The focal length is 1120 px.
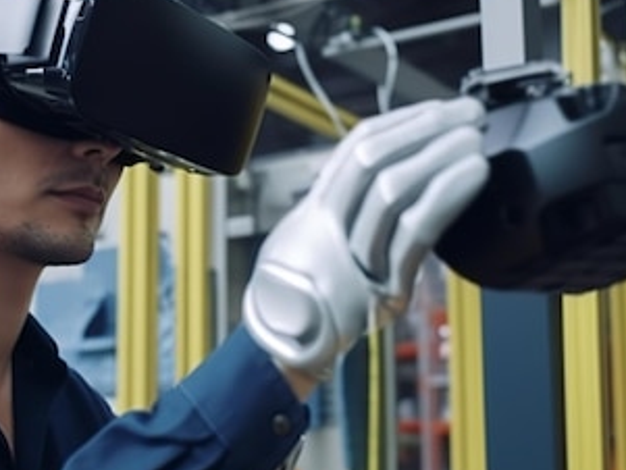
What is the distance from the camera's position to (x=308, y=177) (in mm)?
3069

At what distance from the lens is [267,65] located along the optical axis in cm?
98

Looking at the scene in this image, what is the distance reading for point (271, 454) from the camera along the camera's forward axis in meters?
0.66

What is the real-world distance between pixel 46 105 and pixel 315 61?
189cm

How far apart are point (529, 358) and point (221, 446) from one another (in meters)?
0.50

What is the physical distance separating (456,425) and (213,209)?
821 millimetres

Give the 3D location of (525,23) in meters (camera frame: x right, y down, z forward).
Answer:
(0.18, -0.18, 1.00)

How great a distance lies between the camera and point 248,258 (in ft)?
10.3

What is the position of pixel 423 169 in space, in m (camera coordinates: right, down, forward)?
(0.06, -0.04, 0.62)

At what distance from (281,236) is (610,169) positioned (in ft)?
0.60

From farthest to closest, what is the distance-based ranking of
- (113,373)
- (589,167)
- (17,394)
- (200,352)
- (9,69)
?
(113,373), (200,352), (17,394), (9,69), (589,167)

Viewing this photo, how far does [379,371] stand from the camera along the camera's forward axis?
9.75 ft

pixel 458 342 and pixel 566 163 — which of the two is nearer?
pixel 566 163

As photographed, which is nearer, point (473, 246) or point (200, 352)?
point (473, 246)

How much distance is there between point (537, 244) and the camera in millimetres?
651

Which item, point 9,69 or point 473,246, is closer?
point 473,246

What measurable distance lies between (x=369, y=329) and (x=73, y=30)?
0.33 metres

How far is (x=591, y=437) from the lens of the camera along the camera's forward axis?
5.48 feet

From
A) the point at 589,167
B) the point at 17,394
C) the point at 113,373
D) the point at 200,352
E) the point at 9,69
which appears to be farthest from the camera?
the point at 113,373

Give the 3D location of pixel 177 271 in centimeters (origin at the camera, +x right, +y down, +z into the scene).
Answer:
(-27, 7, 220)

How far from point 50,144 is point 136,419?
334 mm

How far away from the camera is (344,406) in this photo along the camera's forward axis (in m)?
3.19

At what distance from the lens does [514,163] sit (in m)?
0.65
